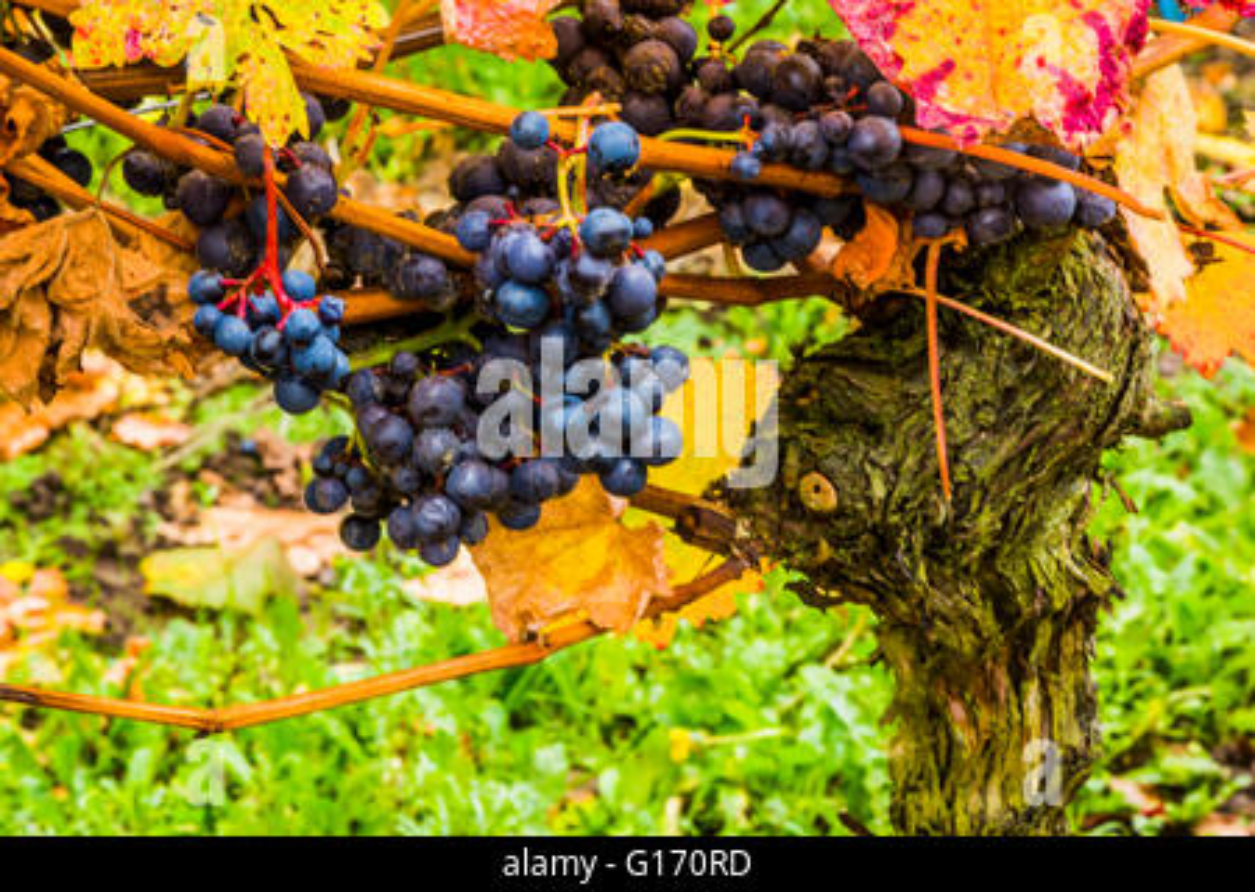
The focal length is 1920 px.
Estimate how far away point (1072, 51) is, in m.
0.514
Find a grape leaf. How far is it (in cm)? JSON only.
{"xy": [701, 478], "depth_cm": 69.7}
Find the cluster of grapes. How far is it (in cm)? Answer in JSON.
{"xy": [520, 363], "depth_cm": 56.1}
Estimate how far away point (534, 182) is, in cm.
57.7
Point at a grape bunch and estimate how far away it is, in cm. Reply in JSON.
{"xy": [865, 151], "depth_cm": 55.6}
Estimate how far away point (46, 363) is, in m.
0.568
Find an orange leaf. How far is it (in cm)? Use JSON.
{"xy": [1161, 174], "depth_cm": 55.8}
